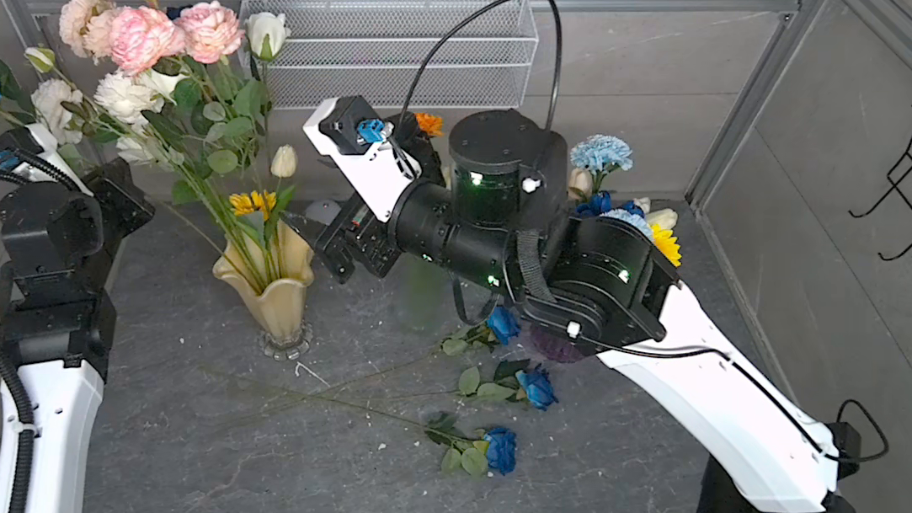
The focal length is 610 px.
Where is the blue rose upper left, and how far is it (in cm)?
(491, 449), 86.3 cm
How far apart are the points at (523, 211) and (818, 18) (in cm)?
87.6
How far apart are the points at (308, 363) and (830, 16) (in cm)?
96.2
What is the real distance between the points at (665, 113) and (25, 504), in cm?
112.4
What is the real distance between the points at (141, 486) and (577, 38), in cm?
96.2
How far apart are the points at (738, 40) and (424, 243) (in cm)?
85.7
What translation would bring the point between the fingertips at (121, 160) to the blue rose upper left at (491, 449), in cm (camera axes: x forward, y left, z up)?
16.1, -45.4, -38.3
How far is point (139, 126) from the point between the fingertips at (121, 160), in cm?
7.3
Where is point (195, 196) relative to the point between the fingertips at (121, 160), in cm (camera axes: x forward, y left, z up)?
10.2, -5.5, -3.2
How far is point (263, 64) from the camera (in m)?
0.818
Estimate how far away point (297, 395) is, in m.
0.964
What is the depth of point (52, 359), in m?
0.487
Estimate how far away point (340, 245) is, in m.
0.472
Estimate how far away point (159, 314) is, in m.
1.061
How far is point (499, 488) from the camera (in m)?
0.871
